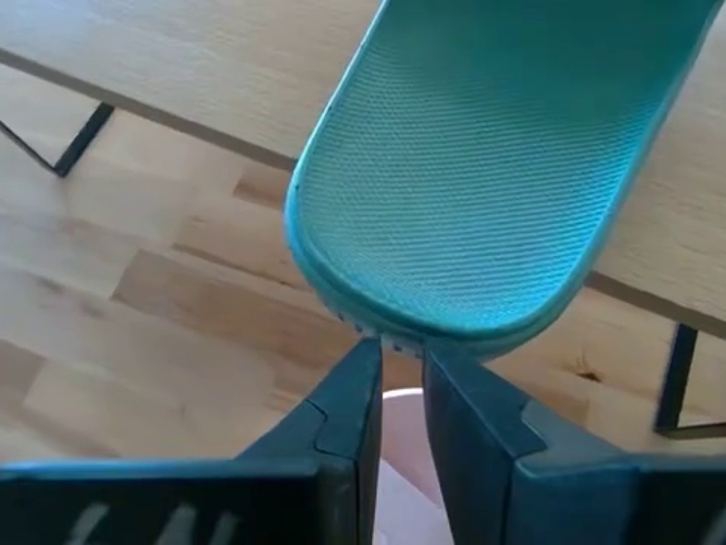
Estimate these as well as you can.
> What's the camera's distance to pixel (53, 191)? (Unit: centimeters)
33.8 cm
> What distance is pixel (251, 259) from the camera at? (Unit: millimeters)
313 mm
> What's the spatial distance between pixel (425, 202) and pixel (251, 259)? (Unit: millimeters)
210 mm
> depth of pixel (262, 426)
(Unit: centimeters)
27.6 cm
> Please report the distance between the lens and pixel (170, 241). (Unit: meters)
0.320 m
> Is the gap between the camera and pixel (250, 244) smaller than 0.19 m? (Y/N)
N
